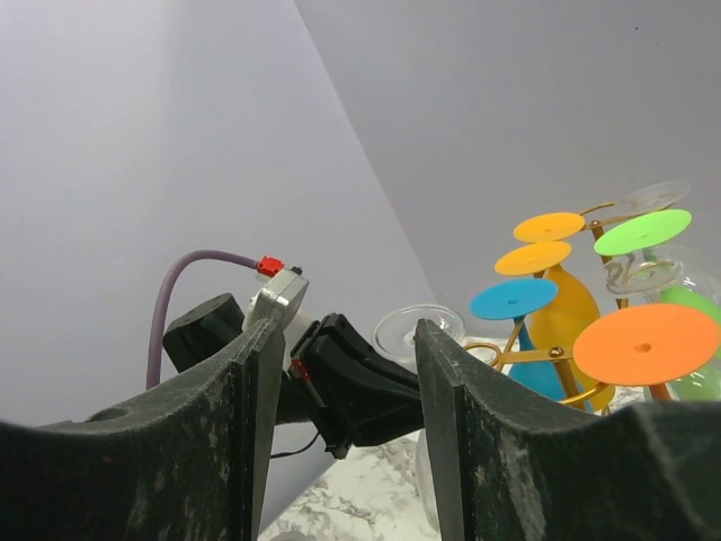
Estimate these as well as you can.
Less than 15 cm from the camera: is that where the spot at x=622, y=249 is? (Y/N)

N.

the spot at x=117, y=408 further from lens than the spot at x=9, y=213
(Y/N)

N.

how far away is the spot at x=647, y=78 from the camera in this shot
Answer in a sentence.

The spot at x=647, y=78 sits about 55.6 cm away.

